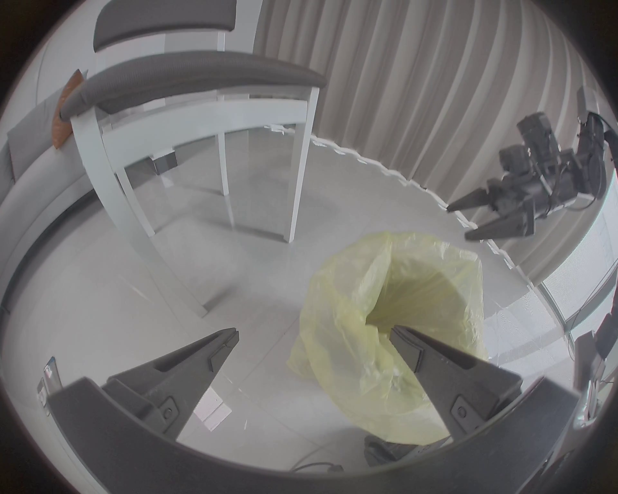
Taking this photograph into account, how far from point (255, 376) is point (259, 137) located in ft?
5.19

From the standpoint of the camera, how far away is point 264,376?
0.29 m

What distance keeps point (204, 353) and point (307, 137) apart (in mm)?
376

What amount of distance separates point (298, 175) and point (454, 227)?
1.11 m

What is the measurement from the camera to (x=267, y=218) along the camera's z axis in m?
0.60

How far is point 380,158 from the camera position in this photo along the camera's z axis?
1.21 meters

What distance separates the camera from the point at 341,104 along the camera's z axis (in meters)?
1.09

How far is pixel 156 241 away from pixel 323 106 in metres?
1.50

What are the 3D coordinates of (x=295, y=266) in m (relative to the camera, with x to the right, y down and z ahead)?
(-0.041, 0.056, 0.487)

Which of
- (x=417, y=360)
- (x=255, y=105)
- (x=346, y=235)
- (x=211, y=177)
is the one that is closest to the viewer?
(x=417, y=360)

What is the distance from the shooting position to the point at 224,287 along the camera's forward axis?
40.3 cm

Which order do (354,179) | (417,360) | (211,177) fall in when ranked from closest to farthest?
(417,360) → (211,177) → (354,179)

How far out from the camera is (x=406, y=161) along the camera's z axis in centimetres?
107.7

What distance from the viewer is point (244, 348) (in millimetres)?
321

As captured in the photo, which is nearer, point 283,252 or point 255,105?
point 255,105

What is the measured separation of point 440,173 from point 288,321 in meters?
1.42

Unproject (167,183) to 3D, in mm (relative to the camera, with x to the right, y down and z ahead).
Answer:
(-707, -320, 641)

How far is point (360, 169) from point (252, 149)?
0.78 metres

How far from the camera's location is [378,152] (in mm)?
1184

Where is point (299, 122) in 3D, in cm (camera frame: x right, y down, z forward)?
(-1.9, -23.5, 26.6)

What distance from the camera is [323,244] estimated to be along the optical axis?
56.2 centimetres

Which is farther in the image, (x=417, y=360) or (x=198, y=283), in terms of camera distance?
(x=198, y=283)

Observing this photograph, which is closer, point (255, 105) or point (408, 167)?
point (255, 105)
